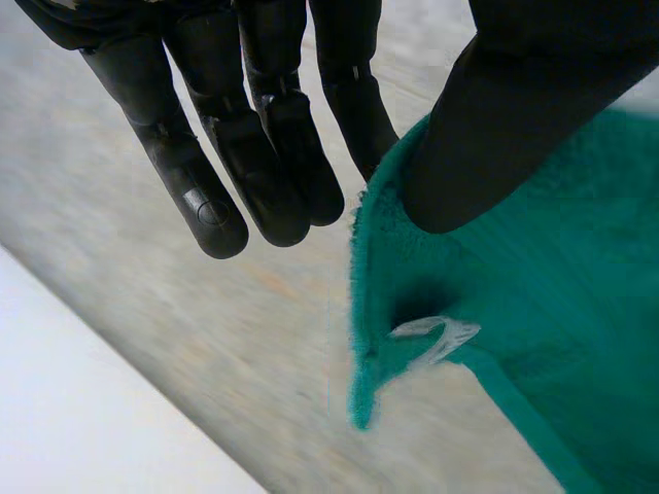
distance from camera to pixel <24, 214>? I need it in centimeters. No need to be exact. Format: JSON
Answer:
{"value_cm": 71}
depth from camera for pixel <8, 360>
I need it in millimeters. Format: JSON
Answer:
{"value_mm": 568}
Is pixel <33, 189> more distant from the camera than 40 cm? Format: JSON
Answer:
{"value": true}
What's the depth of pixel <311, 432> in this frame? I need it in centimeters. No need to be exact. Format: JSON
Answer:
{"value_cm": 52}
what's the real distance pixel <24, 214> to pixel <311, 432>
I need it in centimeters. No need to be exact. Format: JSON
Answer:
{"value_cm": 62}
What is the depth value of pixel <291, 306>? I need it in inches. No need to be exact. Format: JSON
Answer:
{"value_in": 22}
